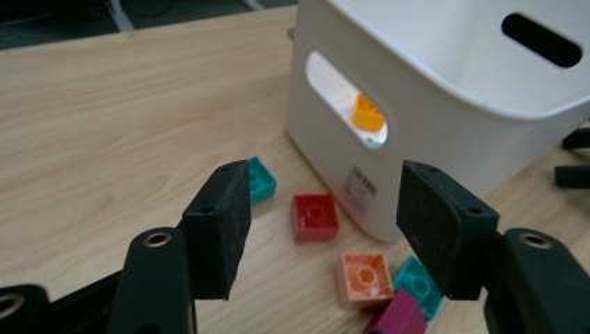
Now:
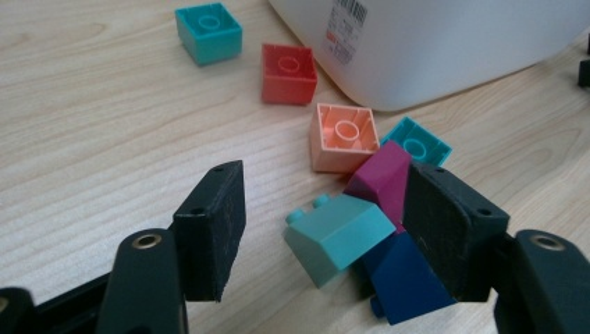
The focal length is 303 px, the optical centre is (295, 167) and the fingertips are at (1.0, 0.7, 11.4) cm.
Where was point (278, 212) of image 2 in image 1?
out of view
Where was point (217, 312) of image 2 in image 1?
out of view
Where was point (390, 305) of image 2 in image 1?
out of view
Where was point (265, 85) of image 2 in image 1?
[297, 232]
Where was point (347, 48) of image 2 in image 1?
[362, 204]
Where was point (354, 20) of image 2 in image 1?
[367, 190]
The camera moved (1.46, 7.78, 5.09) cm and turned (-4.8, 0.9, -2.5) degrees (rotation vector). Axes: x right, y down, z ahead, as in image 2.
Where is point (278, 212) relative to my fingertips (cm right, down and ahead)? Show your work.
Same point in image 1: out of view, so can't triangulate
Estimated depth ≈ 15.2 cm
Right of the camera = (x - centre x) · depth / focal length = (278 - 295) · 15.2 / 303 = -0.9 cm
Down from the camera = (y - centre y) · depth / focal length = (212 - 167) · 15.2 / 303 = 2.3 cm
Offset = (right, down, depth) - fingertips = (-0.9, 2.3, 15.2) - (1.0, 0.7, 11.4) = (-1.9, 1.6, 3.8) cm
Between the fingers? no
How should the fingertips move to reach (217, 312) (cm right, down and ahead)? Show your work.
Same point in image 1: out of view, so can't triangulate
Estimated depth ≈ 12.3 cm
Right of the camera = (x - centre x) · depth / focal length = (217 - 295) · 12.3 / 303 = -3.2 cm
Down from the camera = (y - centre y) · depth / focal length = (312 - 167) · 12.3 / 303 = 5.9 cm
Offset = (right, down, depth) - fingertips = (-3.2, 5.9, 12.3) - (1.0, 0.7, 11.4) = (-4.2, 5.2, 0.9) cm
Between the fingers? no
